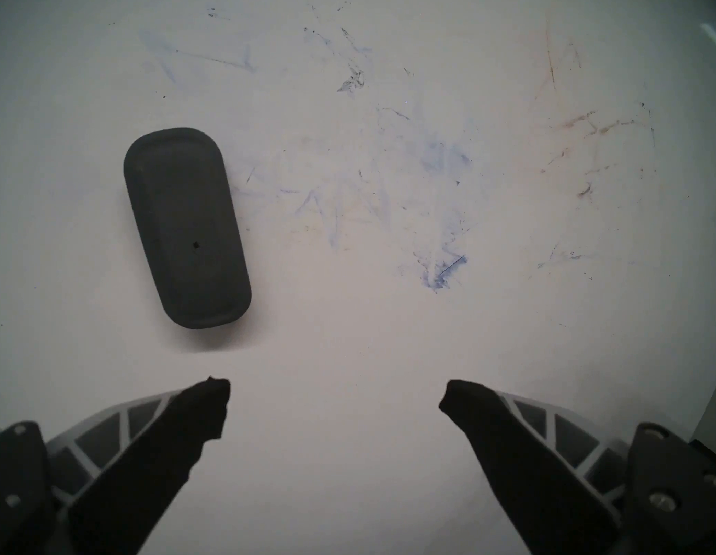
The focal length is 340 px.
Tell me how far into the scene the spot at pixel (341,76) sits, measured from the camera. Around 21.6 cm
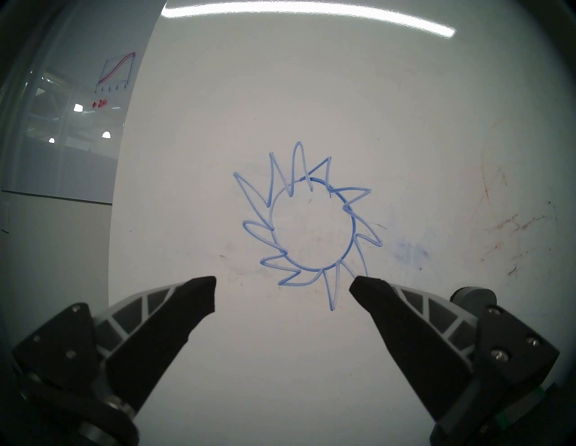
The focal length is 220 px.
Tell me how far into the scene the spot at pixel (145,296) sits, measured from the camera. Around 7.7 cm
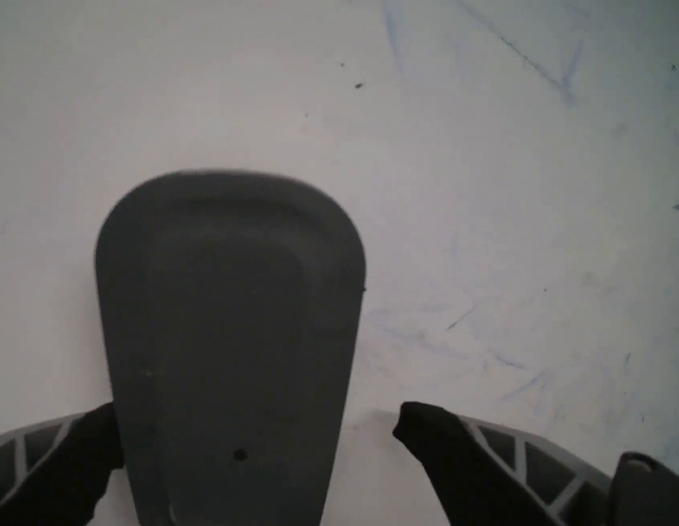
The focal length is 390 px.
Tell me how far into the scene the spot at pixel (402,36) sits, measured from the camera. Around 9.1 cm
